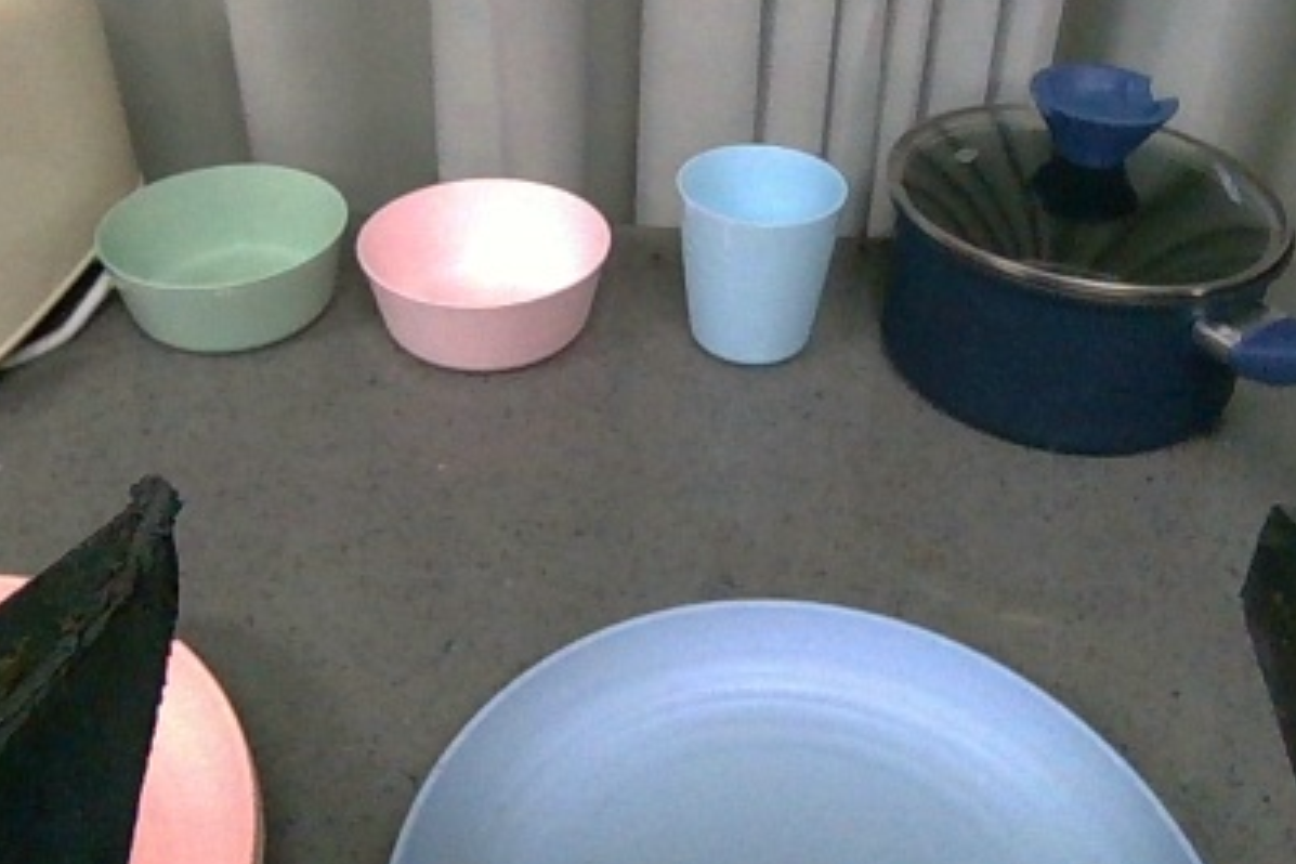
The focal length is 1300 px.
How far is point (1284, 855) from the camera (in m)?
0.39
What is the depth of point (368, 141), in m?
0.72
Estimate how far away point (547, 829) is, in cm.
38.0
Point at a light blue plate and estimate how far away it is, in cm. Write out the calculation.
Location: (764, 807)
Edges: (414, 808), (1164, 808)
Span in pixels = 1164 - 414 = 750 px
Actual span ≈ 21.3 cm
Depth = focal length × actual span / span in pixels = 1300 × 21.3 / 750 = 36.9 cm
